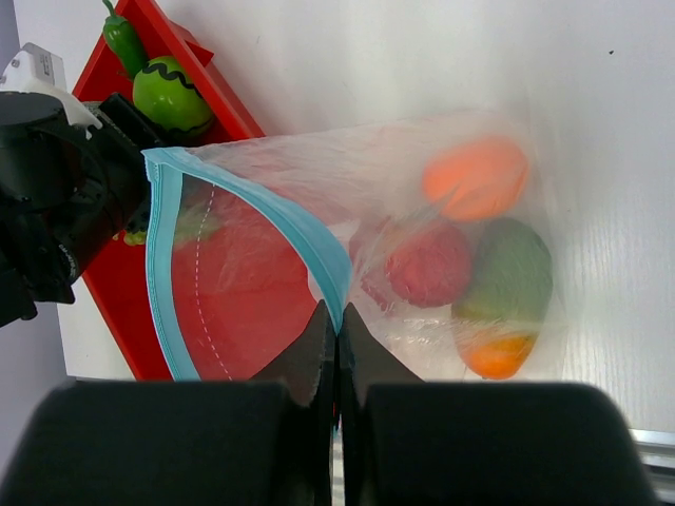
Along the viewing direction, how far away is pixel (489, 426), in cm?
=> 3.2 centimeters
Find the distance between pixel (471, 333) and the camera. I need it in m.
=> 0.319 meters
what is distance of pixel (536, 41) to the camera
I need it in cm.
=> 31.6 centimeters
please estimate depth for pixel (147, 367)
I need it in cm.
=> 46.8 centimeters
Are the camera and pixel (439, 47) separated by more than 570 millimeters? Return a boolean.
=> false
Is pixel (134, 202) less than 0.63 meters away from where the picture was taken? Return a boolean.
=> true
